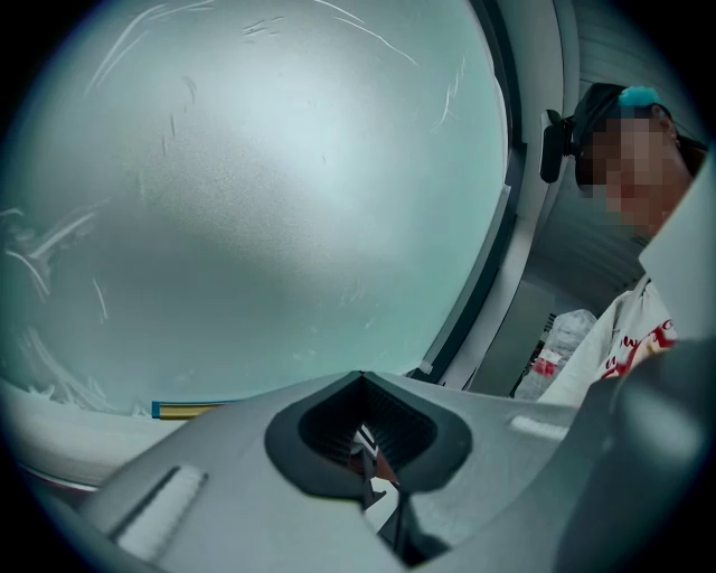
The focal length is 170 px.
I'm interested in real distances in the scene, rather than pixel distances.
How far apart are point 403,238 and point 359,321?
0.154 metres

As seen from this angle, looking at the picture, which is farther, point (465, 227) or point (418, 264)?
point (465, 227)

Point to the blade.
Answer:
(184, 409)

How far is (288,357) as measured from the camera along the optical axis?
19.7cm

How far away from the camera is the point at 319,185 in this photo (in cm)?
13.8

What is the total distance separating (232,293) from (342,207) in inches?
5.28

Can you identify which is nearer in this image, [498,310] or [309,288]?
[309,288]

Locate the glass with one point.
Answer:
(258, 190)

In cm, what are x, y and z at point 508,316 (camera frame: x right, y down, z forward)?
(146.4, 29.6, 133.3)

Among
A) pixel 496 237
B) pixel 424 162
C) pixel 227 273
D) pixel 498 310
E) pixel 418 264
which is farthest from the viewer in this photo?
pixel 498 310

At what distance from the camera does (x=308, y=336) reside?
0.207m

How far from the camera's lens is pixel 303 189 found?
0.130 meters

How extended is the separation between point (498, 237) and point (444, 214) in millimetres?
778

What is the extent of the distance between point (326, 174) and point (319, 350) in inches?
8.79

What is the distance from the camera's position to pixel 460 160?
0.977ft

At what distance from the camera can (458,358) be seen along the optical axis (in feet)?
4.968

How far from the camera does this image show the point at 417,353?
71.3 cm

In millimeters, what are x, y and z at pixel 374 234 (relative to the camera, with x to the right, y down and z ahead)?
(18, -68, 214)

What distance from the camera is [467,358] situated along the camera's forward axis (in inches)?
57.70
